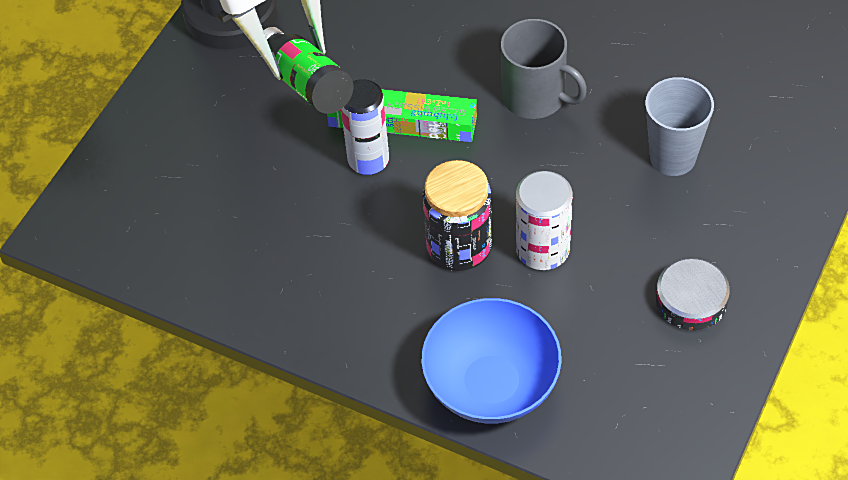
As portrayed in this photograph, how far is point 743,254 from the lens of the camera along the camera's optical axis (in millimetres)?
2117

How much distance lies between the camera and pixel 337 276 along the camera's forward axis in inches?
83.61

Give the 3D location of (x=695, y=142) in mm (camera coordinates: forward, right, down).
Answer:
(2124, 332, -119)

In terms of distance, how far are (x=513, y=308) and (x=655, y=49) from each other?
47.4 centimetres

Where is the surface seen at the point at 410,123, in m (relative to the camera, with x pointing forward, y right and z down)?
(2.218, -0.017, -0.149)

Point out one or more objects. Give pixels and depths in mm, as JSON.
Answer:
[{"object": "mug", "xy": [536, 83], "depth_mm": 2187}, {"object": "bowl", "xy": [491, 360], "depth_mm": 2044}]

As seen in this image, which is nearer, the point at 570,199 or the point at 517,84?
the point at 570,199

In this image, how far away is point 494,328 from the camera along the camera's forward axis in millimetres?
2050

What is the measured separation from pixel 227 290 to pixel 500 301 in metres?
0.34

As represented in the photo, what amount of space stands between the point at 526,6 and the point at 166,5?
1181 mm

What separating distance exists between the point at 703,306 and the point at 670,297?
0.04 meters

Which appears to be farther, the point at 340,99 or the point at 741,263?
the point at 741,263

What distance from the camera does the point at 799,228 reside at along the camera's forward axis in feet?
7.00

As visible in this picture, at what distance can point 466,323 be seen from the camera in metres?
2.04

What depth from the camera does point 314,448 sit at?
2795mm

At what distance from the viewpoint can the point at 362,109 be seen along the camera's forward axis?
2.10m

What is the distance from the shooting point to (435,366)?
6.621ft

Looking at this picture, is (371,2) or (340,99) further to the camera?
(371,2)
